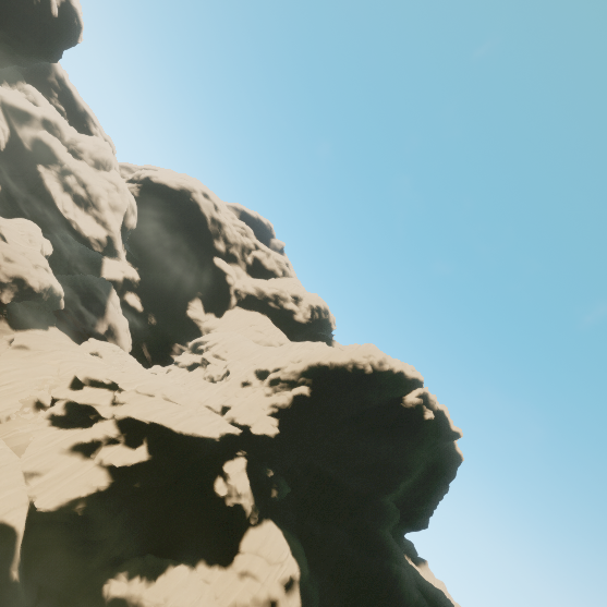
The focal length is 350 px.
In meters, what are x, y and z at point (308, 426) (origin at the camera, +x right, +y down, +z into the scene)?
(0.61, 14.71, 40.72)

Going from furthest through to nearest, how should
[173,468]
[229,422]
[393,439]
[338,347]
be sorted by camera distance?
[338,347]
[393,439]
[229,422]
[173,468]

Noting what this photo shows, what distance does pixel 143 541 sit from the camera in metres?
27.8

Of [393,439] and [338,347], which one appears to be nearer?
[393,439]

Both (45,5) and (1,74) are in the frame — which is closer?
(45,5)

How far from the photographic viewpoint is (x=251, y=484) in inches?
1339

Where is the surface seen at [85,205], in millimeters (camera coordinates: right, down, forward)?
(-45629, -20321, 72435)

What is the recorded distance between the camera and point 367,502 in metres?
43.2

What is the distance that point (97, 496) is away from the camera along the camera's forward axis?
88.9 feet

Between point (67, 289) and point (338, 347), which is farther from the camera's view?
point (67, 289)

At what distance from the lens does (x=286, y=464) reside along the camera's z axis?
131 feet

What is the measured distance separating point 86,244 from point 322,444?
5984 cm

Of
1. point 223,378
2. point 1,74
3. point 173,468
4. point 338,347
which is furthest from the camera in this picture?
point 1,74

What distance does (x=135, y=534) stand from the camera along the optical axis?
27.4m

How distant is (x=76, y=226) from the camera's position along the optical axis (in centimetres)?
6718

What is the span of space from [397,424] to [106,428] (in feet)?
99.6

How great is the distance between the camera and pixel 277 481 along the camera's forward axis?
36.3m

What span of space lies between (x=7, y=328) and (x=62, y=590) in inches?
1398

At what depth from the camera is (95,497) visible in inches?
1062

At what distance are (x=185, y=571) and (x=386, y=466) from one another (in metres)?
25.3

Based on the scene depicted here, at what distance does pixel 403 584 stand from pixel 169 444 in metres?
33.2

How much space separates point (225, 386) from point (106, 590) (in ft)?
74.7

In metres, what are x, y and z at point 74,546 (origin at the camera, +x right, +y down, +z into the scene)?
(-17.88, 19.00, 25.60)
